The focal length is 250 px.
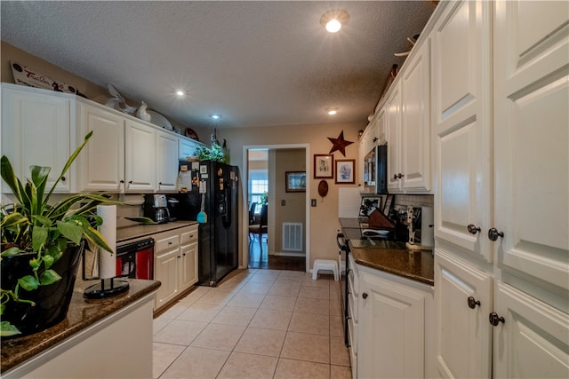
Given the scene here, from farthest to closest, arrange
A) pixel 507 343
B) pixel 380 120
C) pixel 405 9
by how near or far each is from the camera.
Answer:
pixel 380 120
pixel 405 9
pixel 507 343

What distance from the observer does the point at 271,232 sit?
17.5 feet

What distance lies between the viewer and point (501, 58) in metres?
0.66

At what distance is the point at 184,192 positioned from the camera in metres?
3.48

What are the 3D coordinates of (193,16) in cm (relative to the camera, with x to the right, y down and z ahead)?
(-58, -111, 158)

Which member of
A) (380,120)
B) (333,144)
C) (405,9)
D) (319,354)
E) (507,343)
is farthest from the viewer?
(333,144)

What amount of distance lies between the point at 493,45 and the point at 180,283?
11.0ft

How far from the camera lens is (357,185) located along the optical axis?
3.91m

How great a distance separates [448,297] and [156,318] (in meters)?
2.72

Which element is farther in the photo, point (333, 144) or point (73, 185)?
point (333, 144)

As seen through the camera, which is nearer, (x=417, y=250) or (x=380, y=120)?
(x=417, y=250)

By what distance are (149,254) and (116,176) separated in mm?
852

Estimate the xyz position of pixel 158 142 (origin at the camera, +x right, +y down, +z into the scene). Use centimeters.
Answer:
(-156, -58, 304)

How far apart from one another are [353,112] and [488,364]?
3.21 meters

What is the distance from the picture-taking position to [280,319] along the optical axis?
255cm

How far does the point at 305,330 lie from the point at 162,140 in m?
2.73

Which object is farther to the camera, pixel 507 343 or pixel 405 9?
pixel 405 9

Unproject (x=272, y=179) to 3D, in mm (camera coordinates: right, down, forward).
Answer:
(-259, -211, 5309)

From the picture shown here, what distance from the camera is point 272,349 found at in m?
2.07

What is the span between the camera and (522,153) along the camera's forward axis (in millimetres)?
590

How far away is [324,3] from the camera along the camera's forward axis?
4.77 feet

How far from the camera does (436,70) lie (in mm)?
1110

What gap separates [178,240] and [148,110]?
5.73 ft
